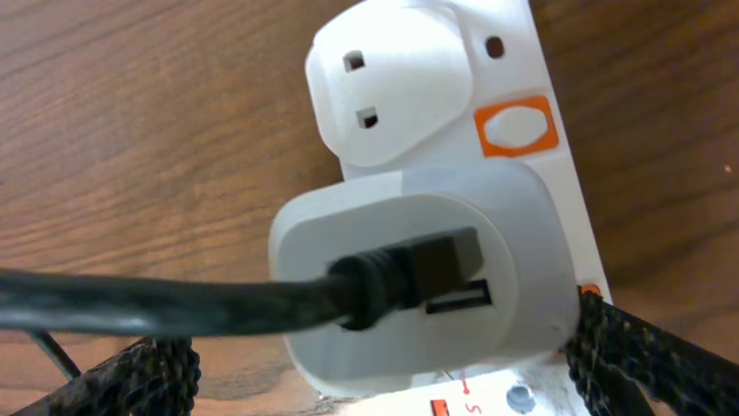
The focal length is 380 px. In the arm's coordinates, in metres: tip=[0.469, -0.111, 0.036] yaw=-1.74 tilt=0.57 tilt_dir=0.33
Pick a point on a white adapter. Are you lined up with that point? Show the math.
White adapter: pixel (373, 212)
Where the gripper would land: (365, 343)
Gap right in the image ≈ 0.007 m
Gap up in the image ≈ 0.033 m
Image right, in the arm's axes = (cos(yaw), sin(yaw)) = (cos(-1.74), sin(-1.74)) = (-0.168, -0.986)
Image up, in the arm's axes = (-sin(yaw), cos(yaw)) = (0.986, -0.168)
Move = gap right · image right + gap up · image up = 0.007 · (-0.168, -0.986) + 0.033 · (0.986, -0.168) = (0.031, -0.012) m
New position = tip + move = (0.469, -0.111) + (0.031, -0.012) = (0.500, -0.123) m
Distance to move = √(0.031² + (-0.012)²) = 0.033 m
Lined up (within 0.02 m)? 0.033 ≥ 0.02, so no
